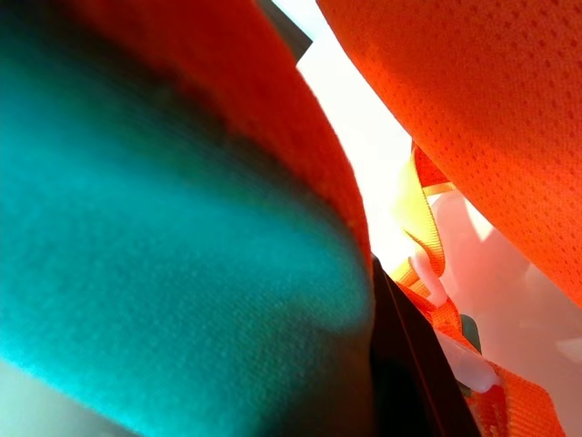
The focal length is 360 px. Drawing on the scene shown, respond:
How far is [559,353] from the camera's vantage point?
14.2 centimetres

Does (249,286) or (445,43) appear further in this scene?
(445,43)

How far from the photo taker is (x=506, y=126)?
8.3cm

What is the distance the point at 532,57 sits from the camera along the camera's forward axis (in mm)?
68

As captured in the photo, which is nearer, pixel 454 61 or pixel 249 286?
pixel 249 286

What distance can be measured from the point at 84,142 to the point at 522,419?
0.362 ft

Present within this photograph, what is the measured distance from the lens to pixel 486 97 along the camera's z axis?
82mm

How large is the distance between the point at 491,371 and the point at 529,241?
0.123ft

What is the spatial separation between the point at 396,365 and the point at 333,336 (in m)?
0.013

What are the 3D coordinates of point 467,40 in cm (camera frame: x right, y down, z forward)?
(3.9, -3.8, 7.7)

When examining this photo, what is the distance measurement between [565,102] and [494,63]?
16 mm

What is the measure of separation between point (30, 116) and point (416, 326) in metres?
0.071

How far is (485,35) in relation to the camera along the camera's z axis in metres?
0.073

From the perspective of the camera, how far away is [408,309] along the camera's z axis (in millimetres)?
73

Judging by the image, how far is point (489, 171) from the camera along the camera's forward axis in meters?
0.095

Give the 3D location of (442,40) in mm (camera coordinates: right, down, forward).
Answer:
(37, -42, 83)

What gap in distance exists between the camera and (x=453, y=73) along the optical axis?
8.6 cm

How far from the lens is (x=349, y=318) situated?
6.2cm

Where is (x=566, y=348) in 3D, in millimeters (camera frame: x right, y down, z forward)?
(111, 52, 141)
